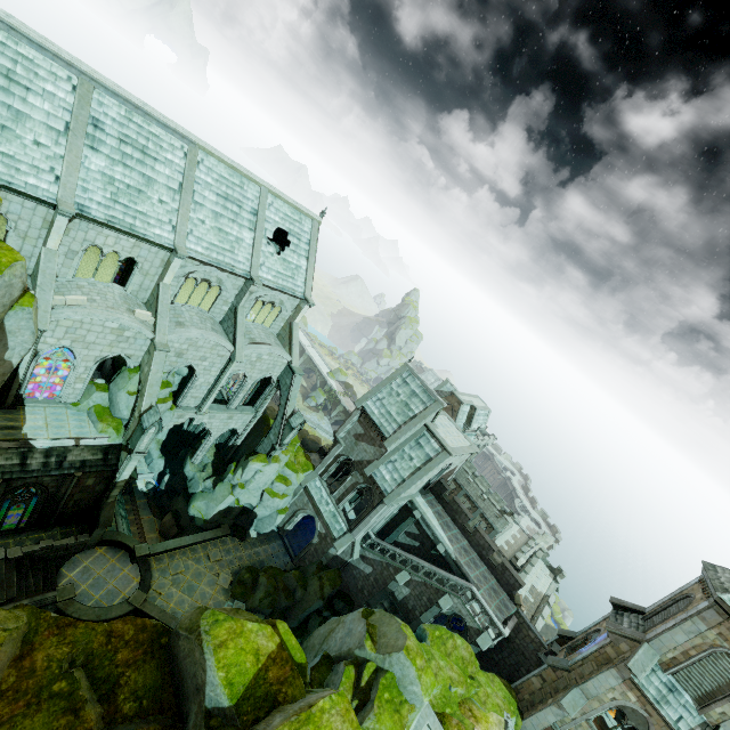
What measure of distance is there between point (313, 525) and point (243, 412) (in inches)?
641

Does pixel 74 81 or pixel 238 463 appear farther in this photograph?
pixel 238 463

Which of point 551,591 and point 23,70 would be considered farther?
point 551,591

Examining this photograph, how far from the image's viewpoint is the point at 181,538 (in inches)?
1187

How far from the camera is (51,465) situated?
849 inches

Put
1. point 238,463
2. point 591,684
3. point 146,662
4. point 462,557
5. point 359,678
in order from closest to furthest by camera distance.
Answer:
point 146,662 → point 359,678 → point 591,684 → point 462,557 → point 238,463

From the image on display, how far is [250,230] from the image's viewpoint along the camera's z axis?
28438mm

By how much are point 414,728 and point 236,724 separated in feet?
40.8

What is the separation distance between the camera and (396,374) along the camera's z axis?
33.9 m

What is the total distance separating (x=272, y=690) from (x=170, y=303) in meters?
23.9

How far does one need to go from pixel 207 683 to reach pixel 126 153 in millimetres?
26058

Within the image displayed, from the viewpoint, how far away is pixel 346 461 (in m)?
34.7

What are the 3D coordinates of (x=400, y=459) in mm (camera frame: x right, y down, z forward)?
(3156, 8266, 32062)

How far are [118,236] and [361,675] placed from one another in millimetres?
26719

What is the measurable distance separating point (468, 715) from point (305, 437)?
3353cm

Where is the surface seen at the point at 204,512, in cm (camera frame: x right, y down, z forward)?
(-1441, 1328, 3281)

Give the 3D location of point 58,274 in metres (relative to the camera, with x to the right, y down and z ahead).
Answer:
(-17.87, -5.29, 21.30)

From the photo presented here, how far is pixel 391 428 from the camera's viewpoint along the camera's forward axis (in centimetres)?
3197

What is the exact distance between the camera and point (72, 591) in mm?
23031

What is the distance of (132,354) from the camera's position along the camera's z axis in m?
23.7

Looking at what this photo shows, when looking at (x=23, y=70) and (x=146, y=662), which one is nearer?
(x=146, y=662)

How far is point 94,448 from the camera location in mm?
23188

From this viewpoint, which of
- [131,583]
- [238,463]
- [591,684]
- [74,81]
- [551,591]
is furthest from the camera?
[551,591]
